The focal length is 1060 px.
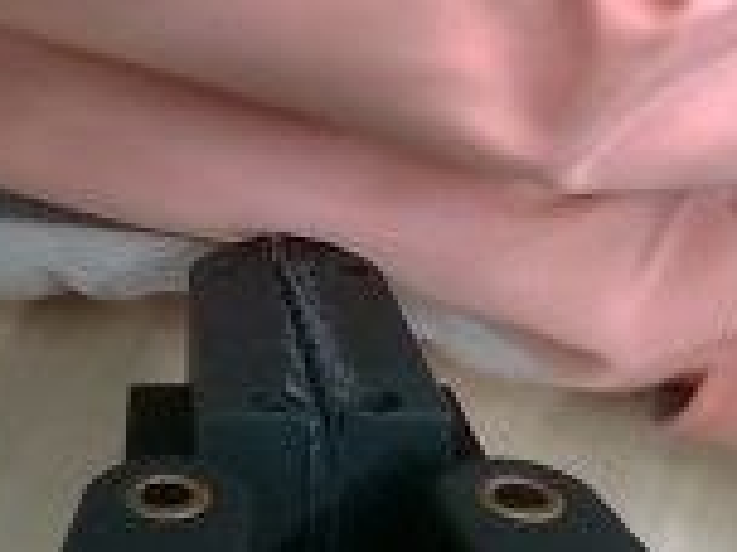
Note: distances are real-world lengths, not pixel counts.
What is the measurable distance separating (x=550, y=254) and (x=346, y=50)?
0.027 meters

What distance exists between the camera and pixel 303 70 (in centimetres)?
10.1

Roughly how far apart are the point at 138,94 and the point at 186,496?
0.124 feet

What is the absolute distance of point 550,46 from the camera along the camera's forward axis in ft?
0.331

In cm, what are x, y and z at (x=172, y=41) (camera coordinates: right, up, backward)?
(-1.9, 2.3, -9.9)

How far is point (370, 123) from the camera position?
10.6cm

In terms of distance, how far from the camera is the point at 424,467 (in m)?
0.079

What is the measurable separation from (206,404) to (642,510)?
85 mm

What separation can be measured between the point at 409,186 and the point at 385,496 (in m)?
0.030

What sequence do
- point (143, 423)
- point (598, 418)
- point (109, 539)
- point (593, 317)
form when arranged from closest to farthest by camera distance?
point (109, 539), point (143, 423), point (593, 317), point (598, 418)

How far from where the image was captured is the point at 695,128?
108 mm

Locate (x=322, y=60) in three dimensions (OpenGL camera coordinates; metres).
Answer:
(-0.005, 0.020, -0.100)

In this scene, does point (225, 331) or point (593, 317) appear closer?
point (225, 331)

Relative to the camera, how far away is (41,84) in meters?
0.105

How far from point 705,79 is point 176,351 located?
0.065 metres

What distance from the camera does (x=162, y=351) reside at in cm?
12.7

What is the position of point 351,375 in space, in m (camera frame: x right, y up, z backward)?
(-0.002, -0.008, -0.082)

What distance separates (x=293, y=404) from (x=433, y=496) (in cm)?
1.2

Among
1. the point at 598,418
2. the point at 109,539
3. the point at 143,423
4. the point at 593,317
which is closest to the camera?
the point at 109,539

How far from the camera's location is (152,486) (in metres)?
0.072

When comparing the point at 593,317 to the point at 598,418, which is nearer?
the point at 593,317

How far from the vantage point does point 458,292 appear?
0.101 meters
